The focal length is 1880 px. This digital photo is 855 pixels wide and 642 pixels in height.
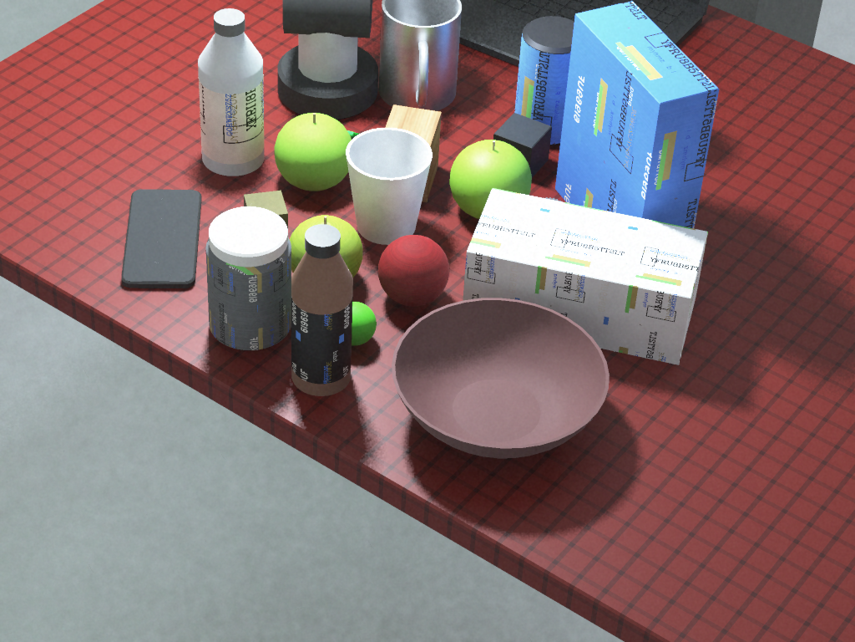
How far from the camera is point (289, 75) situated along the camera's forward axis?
198.0 cm

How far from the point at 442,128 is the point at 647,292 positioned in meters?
0.39

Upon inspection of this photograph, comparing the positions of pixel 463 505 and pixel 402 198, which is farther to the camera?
pixel 402 198

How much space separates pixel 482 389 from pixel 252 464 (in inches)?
47.34

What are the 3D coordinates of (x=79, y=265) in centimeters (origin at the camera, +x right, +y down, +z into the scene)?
(-33.1, -5.3, 179.2)

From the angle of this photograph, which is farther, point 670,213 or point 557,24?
point 557,24

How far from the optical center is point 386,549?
2.72 metres

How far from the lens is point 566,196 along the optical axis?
6.210 ft

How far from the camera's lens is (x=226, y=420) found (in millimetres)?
2903

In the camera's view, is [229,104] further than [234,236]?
Yes

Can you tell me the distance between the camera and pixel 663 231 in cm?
173.9

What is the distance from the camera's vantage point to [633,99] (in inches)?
67.43

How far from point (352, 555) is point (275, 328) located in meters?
1.06

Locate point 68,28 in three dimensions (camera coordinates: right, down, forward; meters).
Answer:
(-0.398, -0.325, 2.089)

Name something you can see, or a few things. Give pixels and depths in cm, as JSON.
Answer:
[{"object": "jar", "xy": [249, 278], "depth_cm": 164.9}, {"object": "mug", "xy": [419, 53], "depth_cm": 192.6}]

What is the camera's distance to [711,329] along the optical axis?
5.791 ft

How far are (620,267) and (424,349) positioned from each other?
192 mm

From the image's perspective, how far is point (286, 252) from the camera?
166.8 cm
